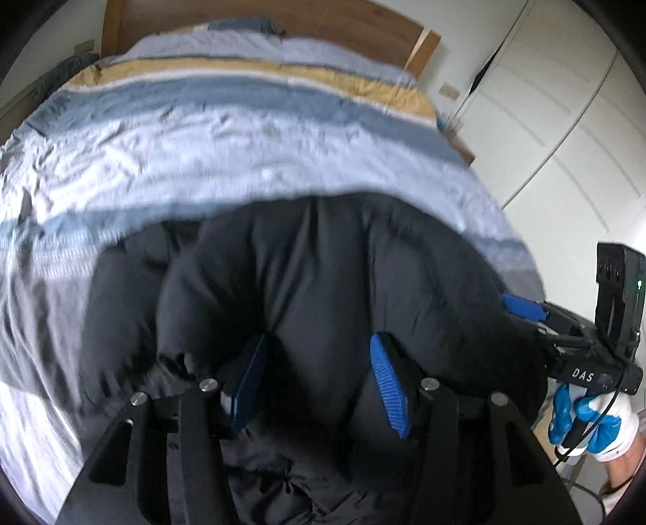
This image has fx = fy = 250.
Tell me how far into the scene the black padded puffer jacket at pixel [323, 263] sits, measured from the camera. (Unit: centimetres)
It's roughly 14.1 cm from the lens.
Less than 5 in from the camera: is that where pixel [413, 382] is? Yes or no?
Yes.
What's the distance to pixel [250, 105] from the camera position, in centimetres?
Looks like 48.4 cm.
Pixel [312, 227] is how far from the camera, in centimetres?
Its depth is about 15.5 cm.
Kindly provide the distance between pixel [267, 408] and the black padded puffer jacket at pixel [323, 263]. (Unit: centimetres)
Best guess: 8.5 cm.
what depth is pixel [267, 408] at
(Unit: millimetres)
It's roughly 109 mm from the lens.
